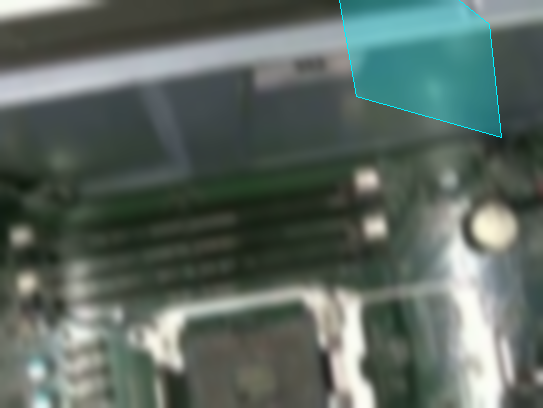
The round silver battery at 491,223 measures 24 millimeters across.
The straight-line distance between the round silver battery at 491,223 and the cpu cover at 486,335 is 49 millimeters.
